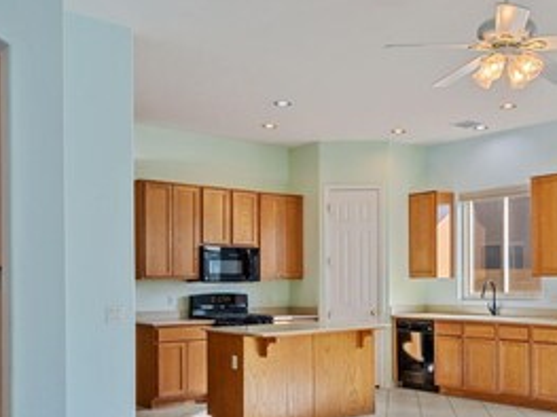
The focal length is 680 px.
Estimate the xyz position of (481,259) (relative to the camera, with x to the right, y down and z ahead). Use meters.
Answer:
(2.49, 0.62, 8.00)

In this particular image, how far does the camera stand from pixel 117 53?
190 inches

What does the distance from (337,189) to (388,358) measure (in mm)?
2160

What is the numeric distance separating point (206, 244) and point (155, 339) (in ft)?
4.11

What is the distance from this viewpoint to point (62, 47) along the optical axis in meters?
4.01

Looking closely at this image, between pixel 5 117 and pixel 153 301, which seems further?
pixel 153 301

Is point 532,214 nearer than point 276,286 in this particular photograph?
Yes

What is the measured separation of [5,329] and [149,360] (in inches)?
142

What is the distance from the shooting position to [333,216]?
833 cm

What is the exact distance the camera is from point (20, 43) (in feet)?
12.8

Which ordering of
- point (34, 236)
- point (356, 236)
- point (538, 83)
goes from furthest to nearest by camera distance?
1. point (356, 236)
2. point (538, 83)
3. point (34, 236)

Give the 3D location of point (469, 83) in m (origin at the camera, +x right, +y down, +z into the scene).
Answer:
(1.63, -1.05, 5.74)

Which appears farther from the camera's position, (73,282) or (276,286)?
(276,286)

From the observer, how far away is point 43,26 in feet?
13.0

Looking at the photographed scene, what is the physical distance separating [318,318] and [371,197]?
1614 millimetres

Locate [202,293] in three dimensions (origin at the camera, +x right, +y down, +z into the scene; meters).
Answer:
(-0.85, 1.00, 8.03)

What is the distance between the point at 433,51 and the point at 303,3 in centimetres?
120

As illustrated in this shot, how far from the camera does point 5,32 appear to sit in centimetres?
386

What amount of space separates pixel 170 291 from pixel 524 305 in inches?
157

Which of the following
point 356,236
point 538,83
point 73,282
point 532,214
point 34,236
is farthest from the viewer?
point 356,236

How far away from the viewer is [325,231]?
8.29 meters

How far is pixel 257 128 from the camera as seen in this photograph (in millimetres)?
7793

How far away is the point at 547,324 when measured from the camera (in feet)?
20.8
